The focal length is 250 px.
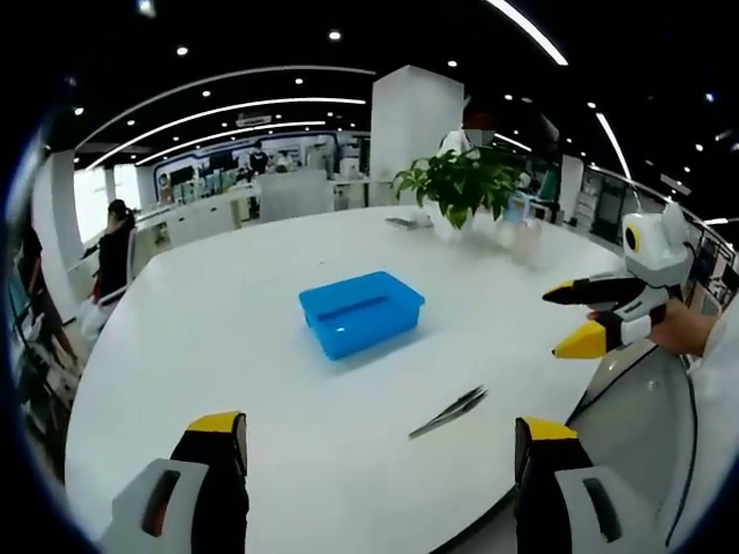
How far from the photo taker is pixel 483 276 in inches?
22.64

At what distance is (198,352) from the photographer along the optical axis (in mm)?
318

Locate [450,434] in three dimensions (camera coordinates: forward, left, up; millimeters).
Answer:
(239, -78, -154)

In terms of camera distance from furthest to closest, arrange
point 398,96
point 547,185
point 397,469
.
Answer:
point 398,96
point 547,185
point 397,469

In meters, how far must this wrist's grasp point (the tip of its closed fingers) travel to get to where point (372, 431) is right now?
0.157

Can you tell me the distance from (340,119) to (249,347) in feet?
18.430

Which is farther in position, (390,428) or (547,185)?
(547,185)

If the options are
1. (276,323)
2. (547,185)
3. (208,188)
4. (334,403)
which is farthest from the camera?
(208,188)

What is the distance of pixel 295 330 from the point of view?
1.262 feet

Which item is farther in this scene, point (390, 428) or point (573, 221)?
point (573, 221)

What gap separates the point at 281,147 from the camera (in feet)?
13.536

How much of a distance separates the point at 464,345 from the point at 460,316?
0.251ft

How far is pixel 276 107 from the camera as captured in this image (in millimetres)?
3551

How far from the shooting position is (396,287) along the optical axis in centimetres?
43.5

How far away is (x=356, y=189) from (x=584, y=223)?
198.92 inches

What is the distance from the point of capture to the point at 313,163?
2.982 meters

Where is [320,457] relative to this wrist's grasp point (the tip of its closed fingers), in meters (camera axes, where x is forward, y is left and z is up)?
(0.097, 0.069, -0.109)

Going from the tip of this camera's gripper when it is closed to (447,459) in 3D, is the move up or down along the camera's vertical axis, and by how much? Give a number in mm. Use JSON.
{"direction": "down", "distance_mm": 113}

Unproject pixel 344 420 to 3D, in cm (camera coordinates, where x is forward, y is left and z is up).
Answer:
(25.5, 4.3, -14.1)

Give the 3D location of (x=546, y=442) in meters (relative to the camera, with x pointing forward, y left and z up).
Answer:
(0.067, -0.064, -0.057)

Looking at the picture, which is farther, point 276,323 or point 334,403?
point 276,323

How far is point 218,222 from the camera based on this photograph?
6.613 ft

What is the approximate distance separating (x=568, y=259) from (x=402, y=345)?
0.854m

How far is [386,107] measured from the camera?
8.599 feet

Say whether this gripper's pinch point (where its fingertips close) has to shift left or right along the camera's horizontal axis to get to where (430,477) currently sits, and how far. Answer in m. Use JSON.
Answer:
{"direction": "right", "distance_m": 0.045}

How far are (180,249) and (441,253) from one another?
3.299 feet

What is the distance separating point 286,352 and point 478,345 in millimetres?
298
